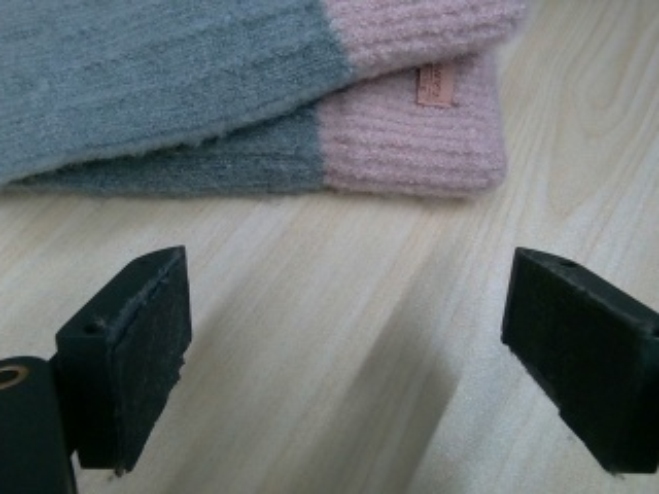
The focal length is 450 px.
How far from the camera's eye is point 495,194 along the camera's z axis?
14.3 cm

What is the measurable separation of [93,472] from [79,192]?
0.074 metres

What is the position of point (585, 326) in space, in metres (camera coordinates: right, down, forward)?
(0.042, 0.013, 0.074)

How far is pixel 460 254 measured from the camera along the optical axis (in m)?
0.133

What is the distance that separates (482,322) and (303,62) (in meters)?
0.085

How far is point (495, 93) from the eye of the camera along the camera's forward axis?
136 millimetres

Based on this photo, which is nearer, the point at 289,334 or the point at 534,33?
the point at 289,334

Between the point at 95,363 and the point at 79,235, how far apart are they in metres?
0.071

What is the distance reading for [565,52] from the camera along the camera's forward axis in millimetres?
174

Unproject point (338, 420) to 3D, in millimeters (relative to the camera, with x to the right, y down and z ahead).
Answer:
(2, 43, 110)

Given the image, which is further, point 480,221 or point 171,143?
point 480,221

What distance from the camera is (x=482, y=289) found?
0.425 feet

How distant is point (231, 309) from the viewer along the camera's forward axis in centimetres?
11.6

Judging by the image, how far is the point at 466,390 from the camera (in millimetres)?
117

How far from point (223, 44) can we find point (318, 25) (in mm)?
25

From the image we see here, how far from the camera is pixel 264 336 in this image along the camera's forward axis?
0.115 meters

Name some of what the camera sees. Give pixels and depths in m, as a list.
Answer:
- knit gloves [221, 93]: 0.115 m

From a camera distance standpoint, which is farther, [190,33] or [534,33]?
[534,33]
